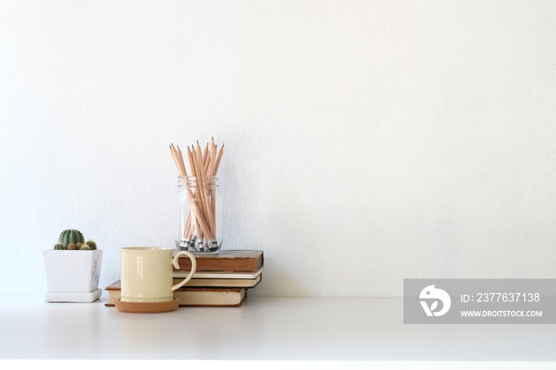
Q: How broad is the white ceramic planter at pixel (72, 275)? [feet] Return JSON.
A: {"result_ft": 0.3}
Q: For my lab report, what is the width of the yellow ceramic mug at pixel (150, 273)? [feet] Return JSON.
A: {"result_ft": 0.4}
Q: Determine the length of the stack of book at pixel (212, 279). [feet] Return JSON.
A: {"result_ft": 0.8}
Q: Find the depth of the stack of book at pixel (212, 279). [feet] Return JSON.
A: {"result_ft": 4.8}
